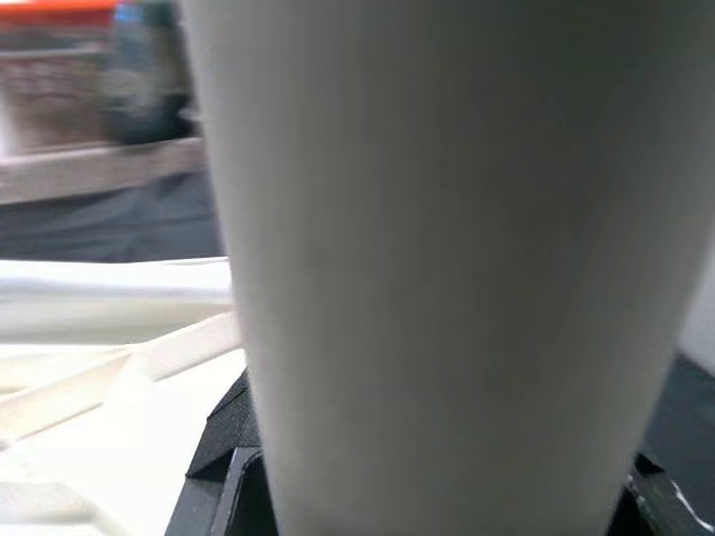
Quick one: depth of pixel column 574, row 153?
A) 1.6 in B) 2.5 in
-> A
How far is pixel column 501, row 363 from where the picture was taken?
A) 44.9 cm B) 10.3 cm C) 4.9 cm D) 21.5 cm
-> C
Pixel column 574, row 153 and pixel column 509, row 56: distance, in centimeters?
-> 1.1 cm
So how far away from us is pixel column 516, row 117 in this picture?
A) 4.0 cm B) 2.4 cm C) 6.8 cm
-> A
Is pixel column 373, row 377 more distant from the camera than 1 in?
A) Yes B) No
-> A
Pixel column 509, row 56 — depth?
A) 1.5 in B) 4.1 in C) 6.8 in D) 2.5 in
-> A
